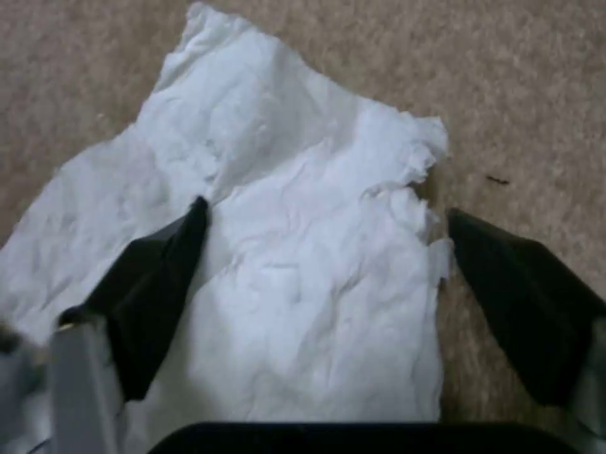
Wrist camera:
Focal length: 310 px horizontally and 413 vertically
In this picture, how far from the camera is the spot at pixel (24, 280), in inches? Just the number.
4.8
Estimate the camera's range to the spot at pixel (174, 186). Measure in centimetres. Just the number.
13.0
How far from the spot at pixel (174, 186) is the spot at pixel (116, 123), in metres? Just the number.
0.052
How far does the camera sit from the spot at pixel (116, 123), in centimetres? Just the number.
15.3
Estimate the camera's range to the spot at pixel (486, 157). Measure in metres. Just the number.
0.141
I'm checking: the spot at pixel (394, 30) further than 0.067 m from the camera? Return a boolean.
true
